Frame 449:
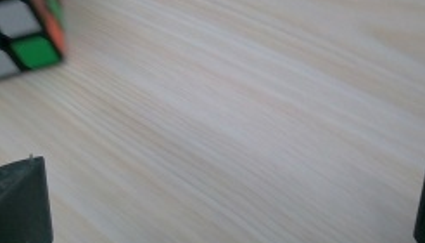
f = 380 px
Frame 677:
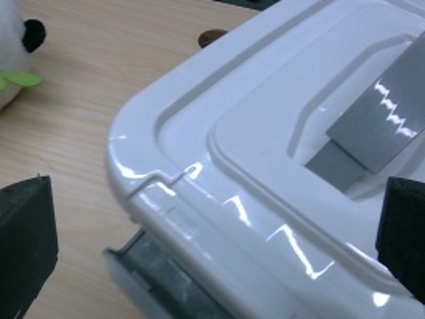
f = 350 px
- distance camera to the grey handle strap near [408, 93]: 0.143 m
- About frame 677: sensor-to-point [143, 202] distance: 0.126 m
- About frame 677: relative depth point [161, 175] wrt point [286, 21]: -0.063 m
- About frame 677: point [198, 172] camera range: 0.138 m
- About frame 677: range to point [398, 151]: 0.136 m
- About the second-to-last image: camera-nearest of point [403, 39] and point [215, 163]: Point [215, 163]
